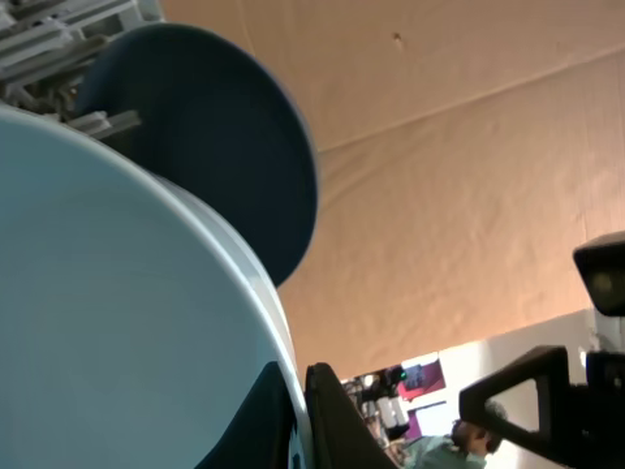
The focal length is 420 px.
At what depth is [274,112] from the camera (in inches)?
10.73

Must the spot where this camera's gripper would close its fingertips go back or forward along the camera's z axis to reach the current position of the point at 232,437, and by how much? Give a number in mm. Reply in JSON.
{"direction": "back", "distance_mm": 34}

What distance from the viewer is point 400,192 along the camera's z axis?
2.175ft

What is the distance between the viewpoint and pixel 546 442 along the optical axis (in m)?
0.24

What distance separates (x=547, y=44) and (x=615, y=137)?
0.583 feet

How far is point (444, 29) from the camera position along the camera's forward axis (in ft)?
1.91

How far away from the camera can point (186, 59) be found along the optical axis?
0.899ft

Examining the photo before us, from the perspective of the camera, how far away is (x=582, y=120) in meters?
0.63

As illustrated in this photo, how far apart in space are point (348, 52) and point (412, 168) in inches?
7.61

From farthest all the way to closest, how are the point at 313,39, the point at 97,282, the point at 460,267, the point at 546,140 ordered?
1. the point at 460,267
2. the point at 546,140
3. the point at 313,39
4. the point at 97,282

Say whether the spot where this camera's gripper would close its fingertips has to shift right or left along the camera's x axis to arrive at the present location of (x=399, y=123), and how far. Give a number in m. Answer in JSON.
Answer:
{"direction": "right", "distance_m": 0.131}

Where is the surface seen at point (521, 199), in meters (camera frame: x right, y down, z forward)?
(0.326, -0.054, 0.668)

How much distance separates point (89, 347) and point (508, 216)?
0.67 m

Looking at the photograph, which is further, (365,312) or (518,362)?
(365,312)

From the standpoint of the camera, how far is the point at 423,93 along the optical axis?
2.011 ft

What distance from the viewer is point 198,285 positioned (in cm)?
10.7

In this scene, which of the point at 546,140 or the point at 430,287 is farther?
the point at 430,287

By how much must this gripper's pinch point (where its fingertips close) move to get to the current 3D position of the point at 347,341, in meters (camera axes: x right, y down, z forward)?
(0.063, 0.155, 0.651)

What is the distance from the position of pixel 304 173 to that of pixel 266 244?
0.203 ft

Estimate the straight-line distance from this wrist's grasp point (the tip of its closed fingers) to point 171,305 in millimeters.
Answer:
41

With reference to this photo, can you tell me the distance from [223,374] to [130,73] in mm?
246

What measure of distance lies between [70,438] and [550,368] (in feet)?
0.80

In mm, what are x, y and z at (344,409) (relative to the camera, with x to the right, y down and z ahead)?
(5, 29, 70)

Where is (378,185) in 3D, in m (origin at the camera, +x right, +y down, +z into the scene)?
(0.101, -0.075, 0.660)

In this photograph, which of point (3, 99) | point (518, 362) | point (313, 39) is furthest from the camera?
point (313, 39)

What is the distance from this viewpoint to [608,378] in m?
0.24

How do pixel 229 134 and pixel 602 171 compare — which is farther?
pixel 602 171
